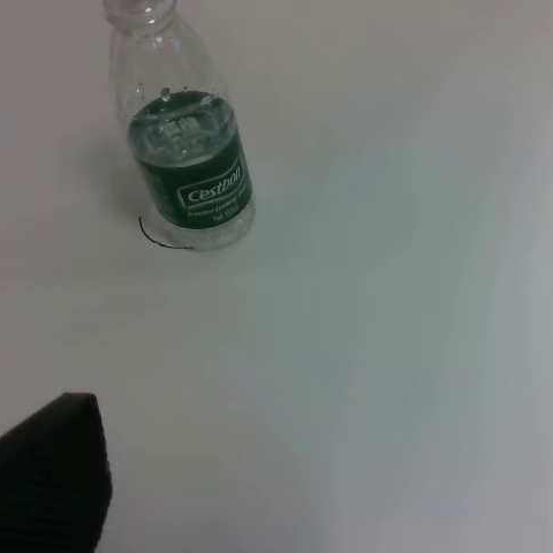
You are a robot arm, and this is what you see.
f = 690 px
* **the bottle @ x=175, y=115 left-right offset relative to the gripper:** Left by 4 in
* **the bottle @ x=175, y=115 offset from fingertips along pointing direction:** 10 in
